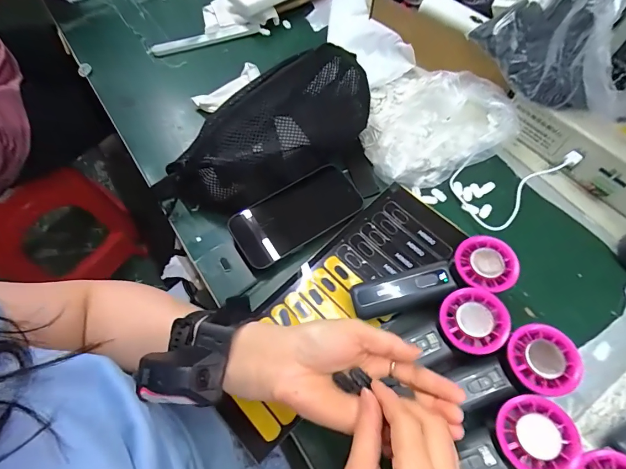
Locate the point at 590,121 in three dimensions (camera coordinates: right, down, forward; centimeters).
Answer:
(31.8, -13.0, 42.3)

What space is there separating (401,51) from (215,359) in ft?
1.661

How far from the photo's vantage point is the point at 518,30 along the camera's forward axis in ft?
1.452

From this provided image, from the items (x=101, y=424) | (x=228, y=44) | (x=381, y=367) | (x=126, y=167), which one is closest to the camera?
(x=101, y=424)

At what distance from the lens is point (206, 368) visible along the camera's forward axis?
236mm

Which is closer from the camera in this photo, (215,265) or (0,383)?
(0,383)

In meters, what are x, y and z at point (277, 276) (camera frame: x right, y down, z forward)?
(-0.039, 0.047, 0.410)

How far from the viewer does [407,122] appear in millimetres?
446

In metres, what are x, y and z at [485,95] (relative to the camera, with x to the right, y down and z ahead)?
(0.220, -0.177, 0.472)

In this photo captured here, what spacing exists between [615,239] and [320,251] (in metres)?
0.333

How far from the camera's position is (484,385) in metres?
0.312

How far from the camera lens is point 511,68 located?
44.3 centimetres

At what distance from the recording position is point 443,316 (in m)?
0.334

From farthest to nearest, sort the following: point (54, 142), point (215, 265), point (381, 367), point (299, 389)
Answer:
1. point (54, 142)
2. point (215, 265)
3. point (381, 367)
4. point (299, 389)

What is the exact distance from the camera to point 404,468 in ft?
0.658

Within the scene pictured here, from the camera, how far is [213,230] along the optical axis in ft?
1.436

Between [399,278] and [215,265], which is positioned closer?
[399,278]

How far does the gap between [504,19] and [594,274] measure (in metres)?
0.315

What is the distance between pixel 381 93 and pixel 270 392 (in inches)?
16.78

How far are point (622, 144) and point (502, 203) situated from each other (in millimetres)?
136

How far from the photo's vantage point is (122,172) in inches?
58.43

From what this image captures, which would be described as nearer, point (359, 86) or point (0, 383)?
point (0, 383)
